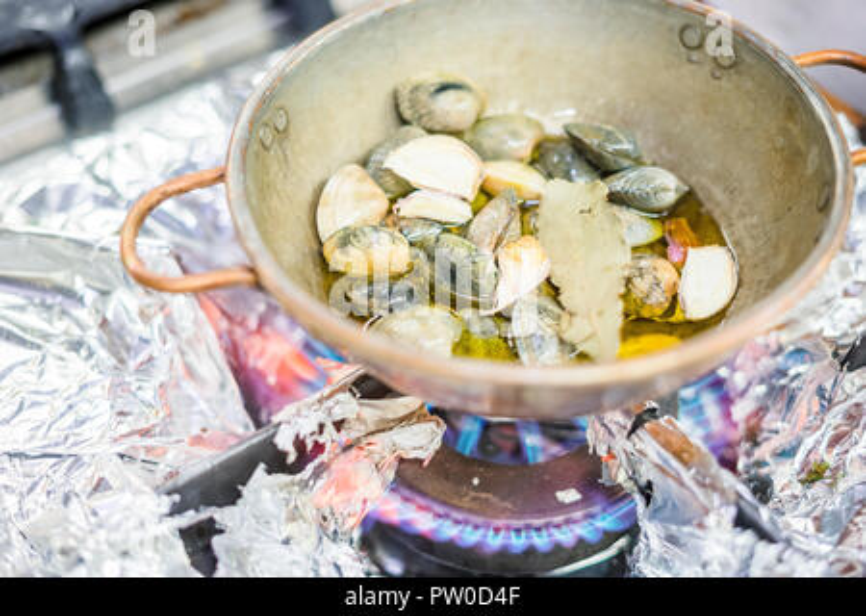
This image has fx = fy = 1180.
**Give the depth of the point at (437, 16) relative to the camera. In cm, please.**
50.2 centimeters

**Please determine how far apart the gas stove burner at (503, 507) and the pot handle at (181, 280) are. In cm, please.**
17.0 centimeters

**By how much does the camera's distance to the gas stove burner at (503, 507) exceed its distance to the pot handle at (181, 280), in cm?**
8.0 centimeters

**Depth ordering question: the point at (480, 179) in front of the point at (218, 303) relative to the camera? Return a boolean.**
True

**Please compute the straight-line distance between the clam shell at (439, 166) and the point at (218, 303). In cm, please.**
14.7 centimeters

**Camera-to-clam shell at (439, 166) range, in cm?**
49.1 centimeters

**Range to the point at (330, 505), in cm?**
48.3 centimeters

